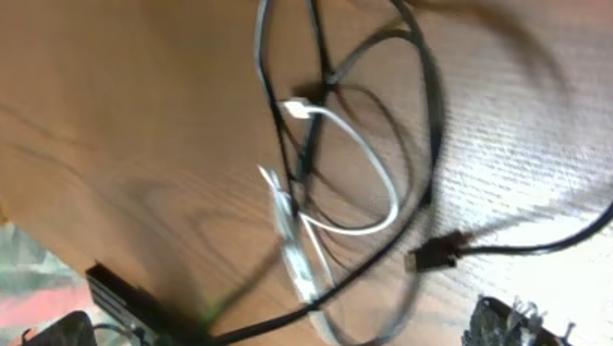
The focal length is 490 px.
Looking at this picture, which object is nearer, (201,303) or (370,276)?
(370,276)

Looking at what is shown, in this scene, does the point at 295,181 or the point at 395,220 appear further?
the point at 295,181

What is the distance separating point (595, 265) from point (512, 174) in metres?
0.060

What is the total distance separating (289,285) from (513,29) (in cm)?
26.8

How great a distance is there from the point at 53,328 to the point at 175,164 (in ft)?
1.267

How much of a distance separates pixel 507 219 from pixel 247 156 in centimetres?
19.7

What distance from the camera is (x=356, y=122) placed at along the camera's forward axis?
0.309 meters

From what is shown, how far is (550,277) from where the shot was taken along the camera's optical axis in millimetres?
269

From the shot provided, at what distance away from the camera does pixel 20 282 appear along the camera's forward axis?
1.022 m

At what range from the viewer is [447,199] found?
291mm

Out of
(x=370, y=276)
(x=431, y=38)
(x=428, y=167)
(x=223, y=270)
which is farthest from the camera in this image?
(x=223, y=270)

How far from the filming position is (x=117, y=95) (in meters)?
0.473

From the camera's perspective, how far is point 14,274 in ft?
3.311

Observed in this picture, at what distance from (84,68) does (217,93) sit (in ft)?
0.676

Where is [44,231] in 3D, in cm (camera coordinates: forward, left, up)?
(78.3, 44.2, -9.8)

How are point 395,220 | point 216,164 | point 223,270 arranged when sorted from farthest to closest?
point 223,270 → point 216,164 → point 395,220

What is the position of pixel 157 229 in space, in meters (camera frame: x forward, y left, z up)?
(0.527, 0.165, -0.063)

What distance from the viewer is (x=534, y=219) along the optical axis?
263 millimetres

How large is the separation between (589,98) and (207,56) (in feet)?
0.840

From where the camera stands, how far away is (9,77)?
632 mm

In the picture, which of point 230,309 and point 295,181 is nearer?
point 295,181

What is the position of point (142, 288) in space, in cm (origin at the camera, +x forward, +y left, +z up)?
(61.0, 21.1, -14.8)

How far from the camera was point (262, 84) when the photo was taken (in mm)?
346
